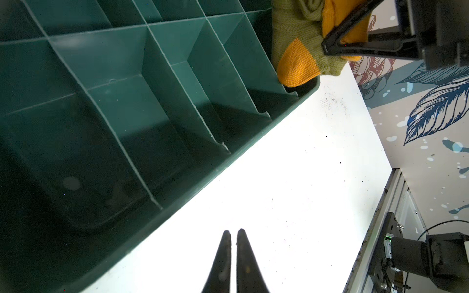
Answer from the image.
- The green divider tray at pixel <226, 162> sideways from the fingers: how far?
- 4 mm to the left.
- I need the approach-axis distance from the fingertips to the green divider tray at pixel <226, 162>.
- 37 mm.
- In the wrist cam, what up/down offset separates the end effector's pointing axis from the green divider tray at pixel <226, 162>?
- 24 mm up.
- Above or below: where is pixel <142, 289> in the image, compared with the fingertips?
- Below.
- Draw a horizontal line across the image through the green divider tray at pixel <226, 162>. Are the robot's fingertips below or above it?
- Below.
